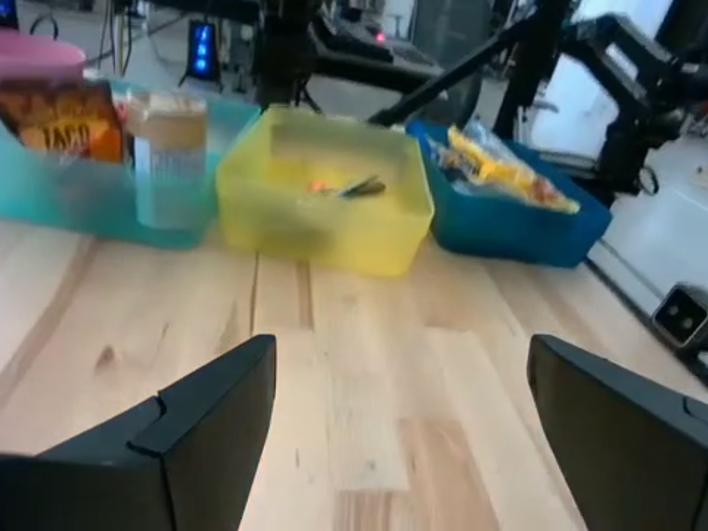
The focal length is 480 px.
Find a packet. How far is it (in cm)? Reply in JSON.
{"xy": [56, 112], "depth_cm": 36.1}
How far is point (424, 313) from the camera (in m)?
0.391
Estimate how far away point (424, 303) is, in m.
0.403
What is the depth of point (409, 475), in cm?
25.8
